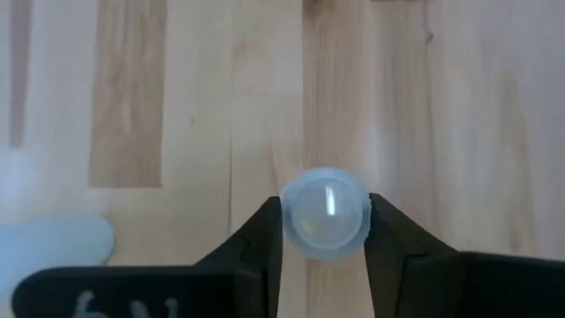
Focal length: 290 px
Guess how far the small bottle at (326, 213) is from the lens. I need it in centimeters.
Estimated at 9.4 cm.

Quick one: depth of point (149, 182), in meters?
That's 0.175 m.

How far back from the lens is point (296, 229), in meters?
It's roughly 0.096 m from the lens.

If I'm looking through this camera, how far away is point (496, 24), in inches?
Approximately 6.9 in.

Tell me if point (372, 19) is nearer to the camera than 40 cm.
Yep.

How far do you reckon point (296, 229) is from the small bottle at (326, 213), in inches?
Approximately 0.5 in.

